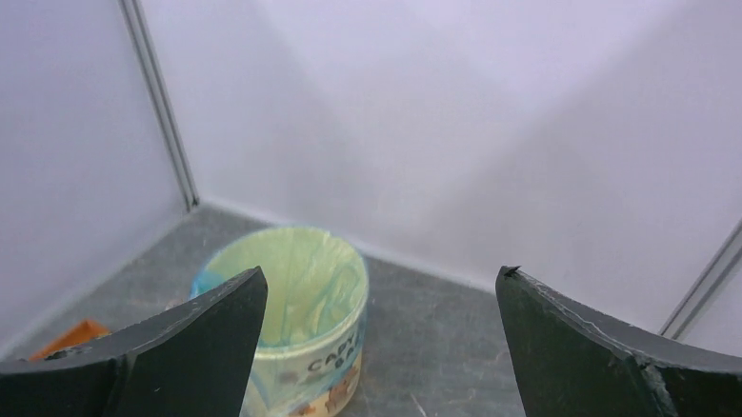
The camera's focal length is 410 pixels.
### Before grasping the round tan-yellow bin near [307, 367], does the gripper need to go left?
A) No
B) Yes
B

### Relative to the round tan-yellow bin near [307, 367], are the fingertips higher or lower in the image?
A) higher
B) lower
A

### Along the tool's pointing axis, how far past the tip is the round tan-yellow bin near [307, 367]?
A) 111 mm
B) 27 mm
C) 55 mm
A

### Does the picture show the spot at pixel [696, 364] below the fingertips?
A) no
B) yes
B

